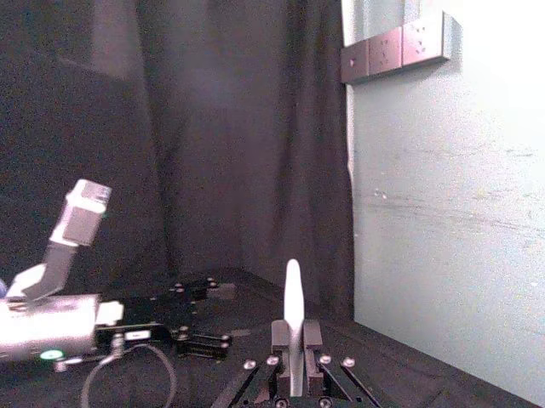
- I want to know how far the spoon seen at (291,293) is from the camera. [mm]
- Close to 160 millimeters.
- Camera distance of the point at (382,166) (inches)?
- About 32.7 inches.
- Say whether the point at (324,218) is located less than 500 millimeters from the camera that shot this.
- No
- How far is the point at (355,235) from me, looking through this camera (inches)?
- About 36.2 inches from the camera.
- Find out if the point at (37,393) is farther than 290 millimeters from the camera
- Yes
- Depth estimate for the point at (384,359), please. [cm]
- Roughly 45.4 centimeters.
